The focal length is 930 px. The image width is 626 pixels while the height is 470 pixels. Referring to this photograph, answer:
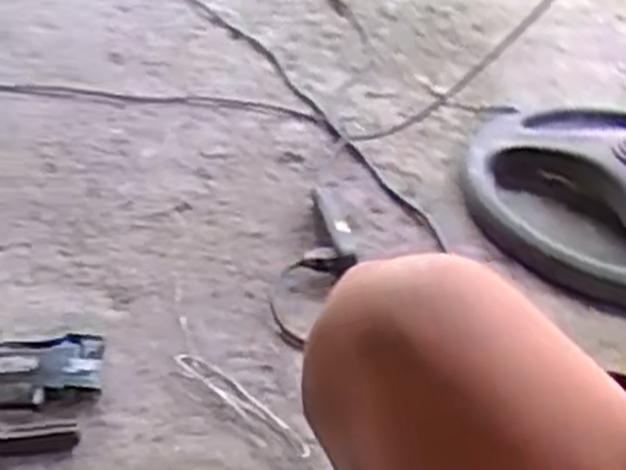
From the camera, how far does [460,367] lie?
16.64 inches

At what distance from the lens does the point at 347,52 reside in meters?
1.674

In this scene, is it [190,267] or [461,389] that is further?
[190,267]

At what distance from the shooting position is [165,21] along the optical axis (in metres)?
1.672

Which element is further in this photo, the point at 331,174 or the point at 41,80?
the point at 41,80

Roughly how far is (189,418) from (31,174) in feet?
1.598

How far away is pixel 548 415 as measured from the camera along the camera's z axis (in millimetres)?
424

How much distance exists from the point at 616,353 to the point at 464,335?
67.2 cm

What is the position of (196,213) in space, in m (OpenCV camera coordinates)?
(-0.146, -0.026, 1.193)

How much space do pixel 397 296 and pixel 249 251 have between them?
706 mm

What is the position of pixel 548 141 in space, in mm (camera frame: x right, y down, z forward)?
(337, -134, 1308)

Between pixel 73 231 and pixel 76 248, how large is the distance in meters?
0.030

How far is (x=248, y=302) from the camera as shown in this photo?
3.471 feet

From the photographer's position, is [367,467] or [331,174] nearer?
[367,467]

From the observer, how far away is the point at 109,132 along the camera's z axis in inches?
53.42

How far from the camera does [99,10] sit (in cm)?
164.7

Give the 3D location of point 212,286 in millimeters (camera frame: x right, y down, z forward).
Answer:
(-114, 59, 1074)

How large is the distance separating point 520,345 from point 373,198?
83.0 cm

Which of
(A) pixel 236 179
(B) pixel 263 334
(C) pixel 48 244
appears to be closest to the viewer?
(B) pixel 263 334

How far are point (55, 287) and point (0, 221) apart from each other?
0.504 ft

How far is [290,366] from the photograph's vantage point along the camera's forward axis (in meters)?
0.974

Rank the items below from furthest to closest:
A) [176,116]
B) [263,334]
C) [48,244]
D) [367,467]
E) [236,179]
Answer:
[176,116] → [236,179] → [48,244] → [263,334] → [367,467]

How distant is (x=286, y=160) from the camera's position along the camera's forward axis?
1.324 m
